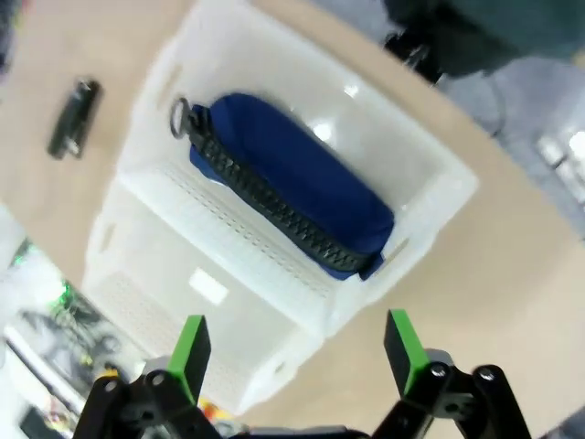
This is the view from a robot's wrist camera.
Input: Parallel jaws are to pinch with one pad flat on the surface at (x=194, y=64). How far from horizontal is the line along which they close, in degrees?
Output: 8
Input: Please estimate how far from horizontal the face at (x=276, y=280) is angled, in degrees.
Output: 82
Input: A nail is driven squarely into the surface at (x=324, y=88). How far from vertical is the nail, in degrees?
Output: 0
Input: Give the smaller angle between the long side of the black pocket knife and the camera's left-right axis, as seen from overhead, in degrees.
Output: 58
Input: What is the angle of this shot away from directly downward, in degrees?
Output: 24
